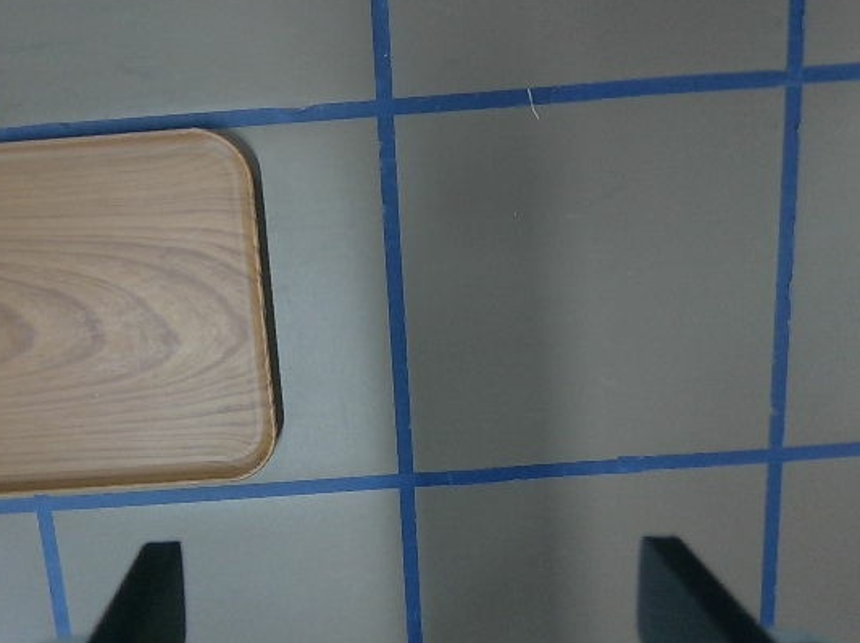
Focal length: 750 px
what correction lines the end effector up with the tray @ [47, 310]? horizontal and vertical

0.202m to the left and 0.012m up

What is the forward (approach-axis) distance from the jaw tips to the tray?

~0.312m

